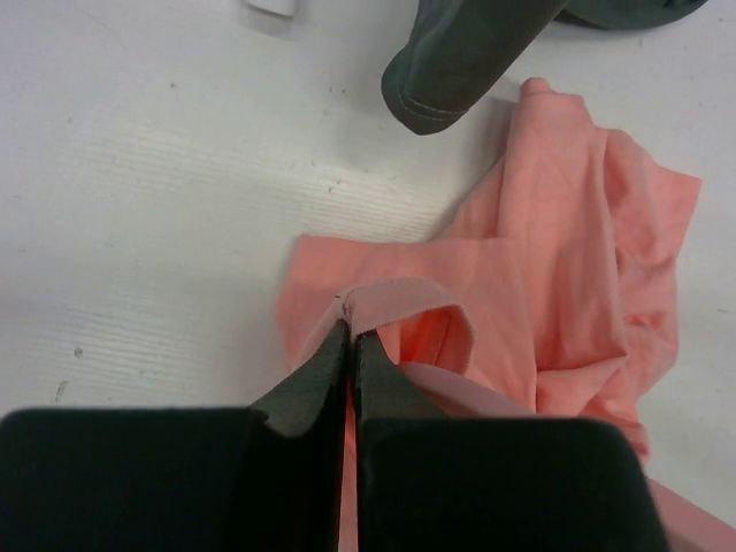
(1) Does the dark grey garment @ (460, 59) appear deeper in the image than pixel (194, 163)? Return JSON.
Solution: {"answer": false}
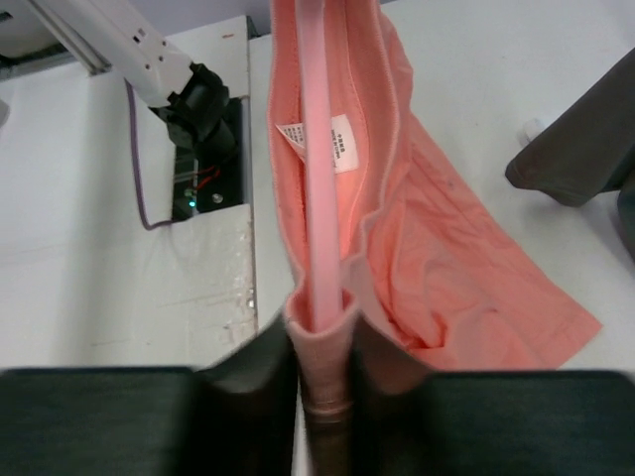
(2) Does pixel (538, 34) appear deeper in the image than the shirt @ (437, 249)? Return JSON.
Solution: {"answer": true}
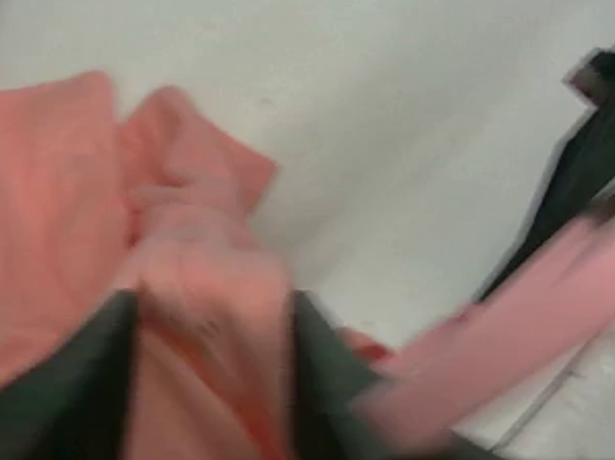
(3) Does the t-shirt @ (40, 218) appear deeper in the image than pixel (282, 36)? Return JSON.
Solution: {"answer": false}
